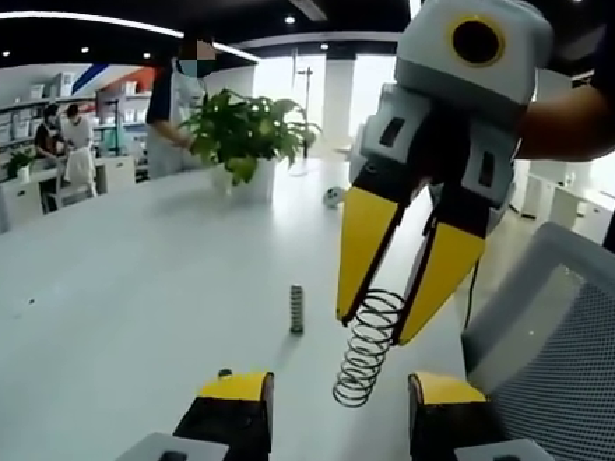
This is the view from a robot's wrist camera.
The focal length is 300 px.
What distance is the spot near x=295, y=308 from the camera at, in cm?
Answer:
It's 30.3 centimeters away.
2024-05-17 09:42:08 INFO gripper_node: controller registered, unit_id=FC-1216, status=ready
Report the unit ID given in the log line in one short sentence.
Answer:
The unit ID is FC-1216.
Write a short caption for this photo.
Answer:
Robotic gripper holding a spring over a white table
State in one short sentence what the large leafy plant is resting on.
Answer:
The leafy plant is in a pot on the white table.
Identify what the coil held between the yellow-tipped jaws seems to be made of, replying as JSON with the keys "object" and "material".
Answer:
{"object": "coil spring", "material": "metal wire"}
